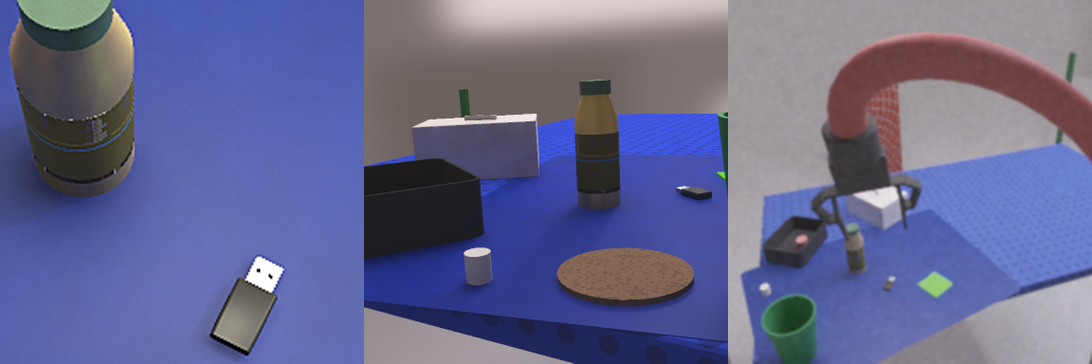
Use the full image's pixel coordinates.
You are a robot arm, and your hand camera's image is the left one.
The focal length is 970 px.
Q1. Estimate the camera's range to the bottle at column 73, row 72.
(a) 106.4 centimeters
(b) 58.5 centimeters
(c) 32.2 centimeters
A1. c

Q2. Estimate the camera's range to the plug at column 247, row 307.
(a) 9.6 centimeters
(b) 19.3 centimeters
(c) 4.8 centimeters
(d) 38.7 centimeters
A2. d

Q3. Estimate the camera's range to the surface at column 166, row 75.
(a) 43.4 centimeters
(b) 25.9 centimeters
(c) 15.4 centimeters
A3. a

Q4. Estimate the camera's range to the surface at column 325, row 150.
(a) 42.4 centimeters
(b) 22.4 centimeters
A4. a

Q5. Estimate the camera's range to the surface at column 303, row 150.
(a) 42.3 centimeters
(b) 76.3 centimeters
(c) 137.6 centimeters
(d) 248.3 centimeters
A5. a

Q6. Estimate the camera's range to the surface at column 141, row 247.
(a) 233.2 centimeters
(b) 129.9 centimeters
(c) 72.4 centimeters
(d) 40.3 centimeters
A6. d

